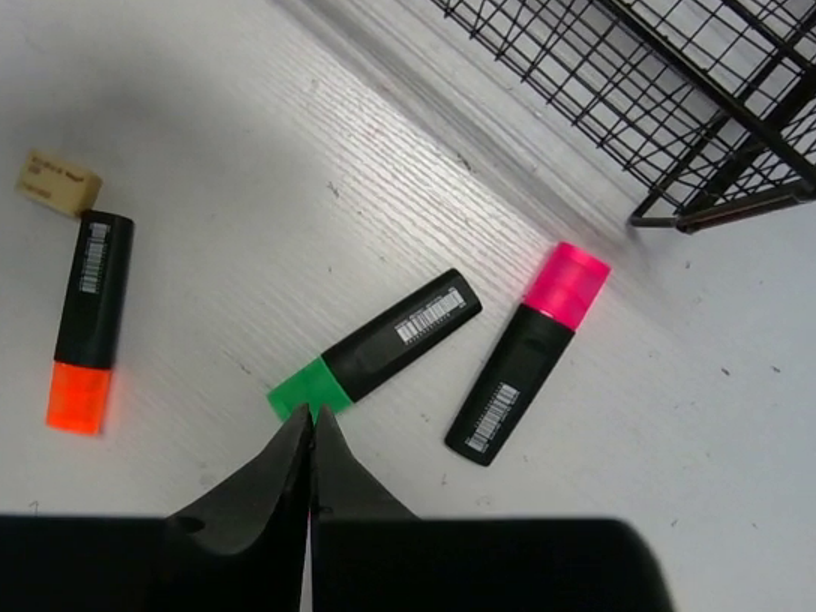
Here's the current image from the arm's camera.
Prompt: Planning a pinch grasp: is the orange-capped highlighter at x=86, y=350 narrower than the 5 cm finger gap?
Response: yes

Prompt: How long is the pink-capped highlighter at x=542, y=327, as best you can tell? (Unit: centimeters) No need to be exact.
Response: approx. 10 cm

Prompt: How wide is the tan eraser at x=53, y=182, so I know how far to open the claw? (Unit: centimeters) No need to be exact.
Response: approx. 2 cm

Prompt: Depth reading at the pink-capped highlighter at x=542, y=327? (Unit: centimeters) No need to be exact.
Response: approx. 26 cm

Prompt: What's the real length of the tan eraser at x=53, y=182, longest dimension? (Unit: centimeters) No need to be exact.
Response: approx. 3 cm

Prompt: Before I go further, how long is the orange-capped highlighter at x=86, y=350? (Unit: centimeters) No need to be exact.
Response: approx. 10 cm

